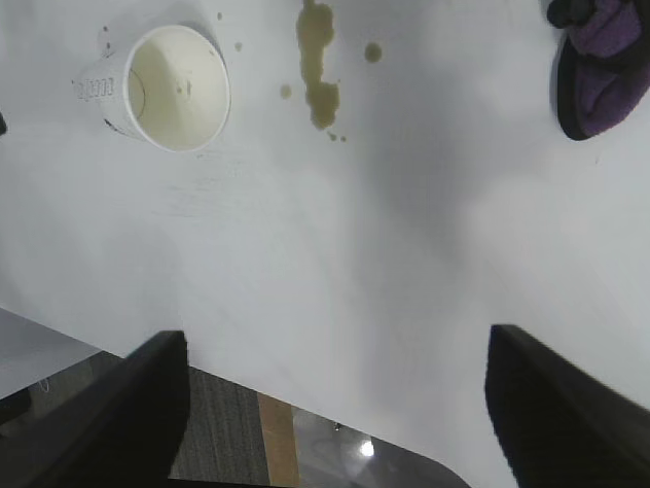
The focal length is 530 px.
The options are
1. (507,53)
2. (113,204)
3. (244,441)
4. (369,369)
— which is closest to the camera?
(507,53)

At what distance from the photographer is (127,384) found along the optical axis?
9.4cm

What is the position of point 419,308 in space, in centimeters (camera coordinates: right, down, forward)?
(6.3, 4.3, 35.2)

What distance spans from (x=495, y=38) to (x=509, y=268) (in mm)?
129

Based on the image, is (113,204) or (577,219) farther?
(113,204)

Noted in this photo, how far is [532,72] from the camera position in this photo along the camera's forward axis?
277 millimetres

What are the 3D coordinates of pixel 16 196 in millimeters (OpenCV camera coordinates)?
(-358, -56, 620)

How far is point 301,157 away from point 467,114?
0.409 feet

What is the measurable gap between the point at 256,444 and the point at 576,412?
6.316 ft

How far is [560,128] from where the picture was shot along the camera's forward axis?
0.28m

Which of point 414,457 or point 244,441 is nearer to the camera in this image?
point 414,457

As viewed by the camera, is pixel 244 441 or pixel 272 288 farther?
pixel 244 441

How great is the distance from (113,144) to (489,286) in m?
0.37

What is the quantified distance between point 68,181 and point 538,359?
21.84 inches

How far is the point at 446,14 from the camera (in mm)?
295

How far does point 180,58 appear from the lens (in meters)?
0.42

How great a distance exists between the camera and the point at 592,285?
287mm

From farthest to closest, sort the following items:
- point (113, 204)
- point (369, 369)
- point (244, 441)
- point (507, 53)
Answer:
point (244, 441) → point (113, 204) → point (369, 369) → point (507, 53)

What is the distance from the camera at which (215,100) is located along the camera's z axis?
0.41 metres

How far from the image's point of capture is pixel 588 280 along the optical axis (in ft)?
0.94

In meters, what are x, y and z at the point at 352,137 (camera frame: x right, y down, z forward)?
(0.018, -0.071, 0.350)

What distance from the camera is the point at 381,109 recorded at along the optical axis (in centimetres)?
33.3

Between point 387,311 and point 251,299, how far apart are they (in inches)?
5.01
